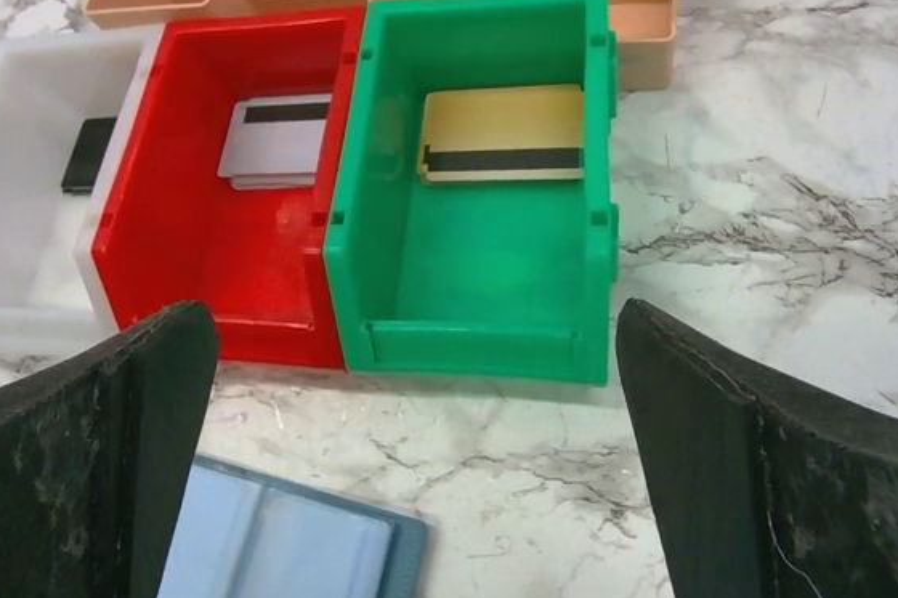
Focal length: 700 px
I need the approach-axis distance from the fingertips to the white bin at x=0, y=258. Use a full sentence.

The forward offset of the white bin at x=0, y=258 from the gripper's fingertips along the gripper's axis is 16.7 cm.

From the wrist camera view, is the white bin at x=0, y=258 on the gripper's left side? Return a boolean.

true

